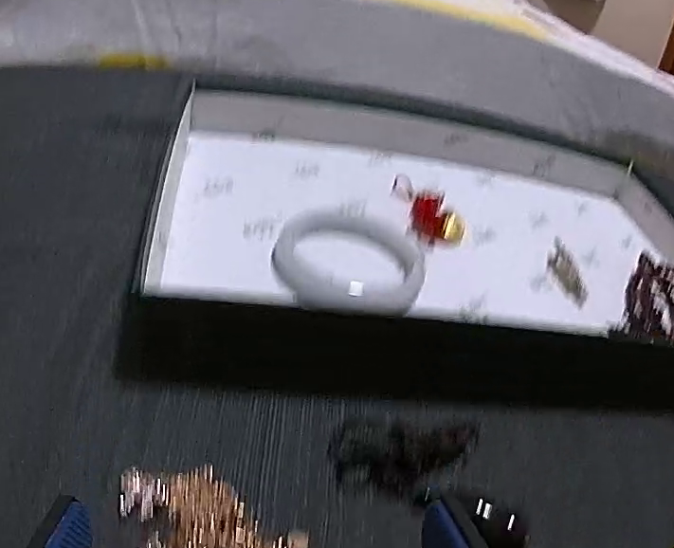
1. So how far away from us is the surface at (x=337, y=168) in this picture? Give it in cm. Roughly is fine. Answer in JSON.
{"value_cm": 35}
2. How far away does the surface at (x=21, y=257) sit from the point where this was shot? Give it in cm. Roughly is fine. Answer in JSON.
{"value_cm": 23}
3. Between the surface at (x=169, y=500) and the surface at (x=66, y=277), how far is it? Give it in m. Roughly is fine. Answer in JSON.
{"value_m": 0.12}
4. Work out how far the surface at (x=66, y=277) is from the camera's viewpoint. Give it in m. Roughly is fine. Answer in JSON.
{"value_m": 0.23}
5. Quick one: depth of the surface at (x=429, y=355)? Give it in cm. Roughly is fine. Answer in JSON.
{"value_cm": 21}
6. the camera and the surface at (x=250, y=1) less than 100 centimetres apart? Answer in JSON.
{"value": true}
